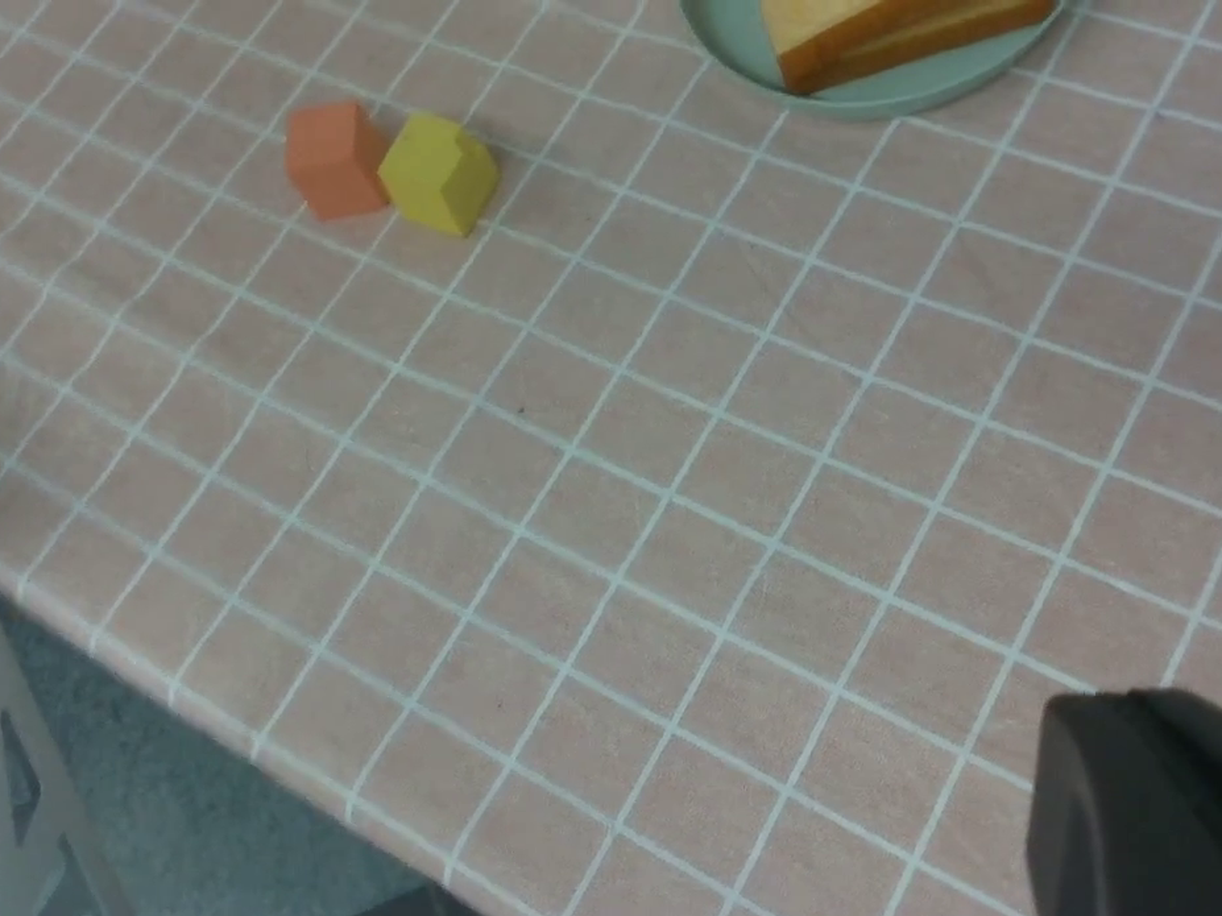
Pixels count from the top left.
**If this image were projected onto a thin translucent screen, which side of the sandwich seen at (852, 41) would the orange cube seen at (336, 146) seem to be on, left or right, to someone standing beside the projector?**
left

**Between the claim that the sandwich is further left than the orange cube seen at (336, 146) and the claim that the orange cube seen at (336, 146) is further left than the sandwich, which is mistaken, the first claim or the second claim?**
the first claim

